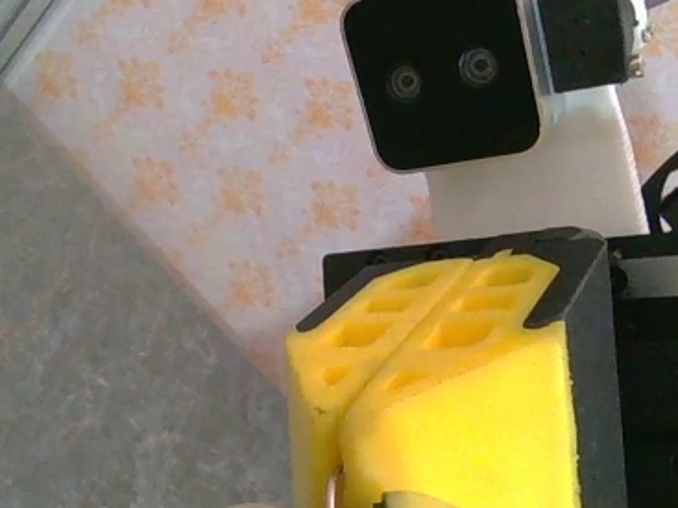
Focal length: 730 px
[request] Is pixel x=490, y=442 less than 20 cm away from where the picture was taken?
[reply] yes
